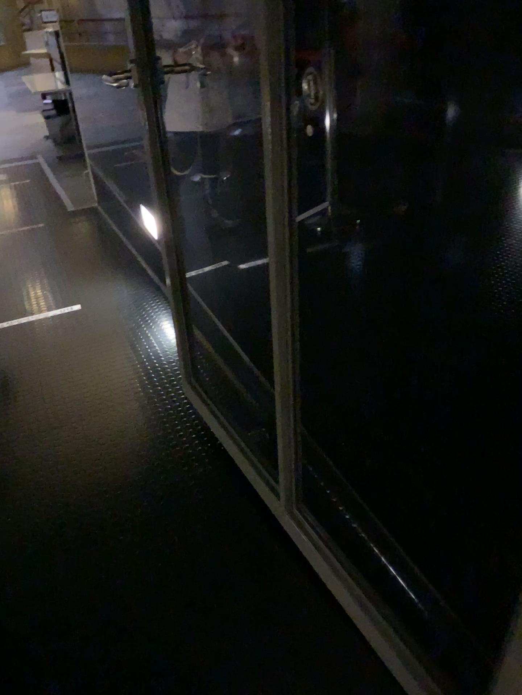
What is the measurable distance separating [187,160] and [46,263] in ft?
8.02

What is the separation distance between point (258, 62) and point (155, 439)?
1.33m

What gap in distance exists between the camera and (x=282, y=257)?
3.56 ft

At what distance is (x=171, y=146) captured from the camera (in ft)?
4.62

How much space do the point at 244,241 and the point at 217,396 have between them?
720 millimetres

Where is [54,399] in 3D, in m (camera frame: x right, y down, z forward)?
(-0.79, 0.23, 2.23)

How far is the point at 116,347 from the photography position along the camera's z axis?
2557 mm

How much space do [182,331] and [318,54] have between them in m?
1.17

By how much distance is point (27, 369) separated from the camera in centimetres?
245

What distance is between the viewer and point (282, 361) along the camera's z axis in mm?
1243

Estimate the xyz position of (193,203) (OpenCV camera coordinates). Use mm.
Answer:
(-169, -346, 1464)

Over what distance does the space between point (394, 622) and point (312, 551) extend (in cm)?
27

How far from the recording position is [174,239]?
5.36ft

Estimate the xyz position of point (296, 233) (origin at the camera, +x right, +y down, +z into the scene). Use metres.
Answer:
(0.07, -0.19, 1.05)

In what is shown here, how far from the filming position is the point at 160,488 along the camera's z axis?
176cm

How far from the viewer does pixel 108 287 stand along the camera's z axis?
3.15 meters

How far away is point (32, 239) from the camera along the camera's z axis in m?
3.95
